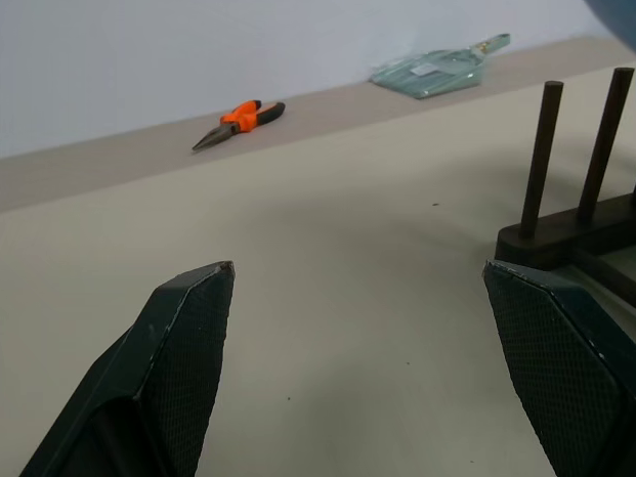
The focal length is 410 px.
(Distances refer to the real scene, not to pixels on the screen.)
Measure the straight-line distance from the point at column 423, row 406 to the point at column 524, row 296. 8.2 centimeters
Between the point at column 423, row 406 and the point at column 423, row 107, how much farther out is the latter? 32.7 centimeters
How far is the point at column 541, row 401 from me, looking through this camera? 7.6 centimeters
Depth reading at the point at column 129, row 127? 52.6 centimeters
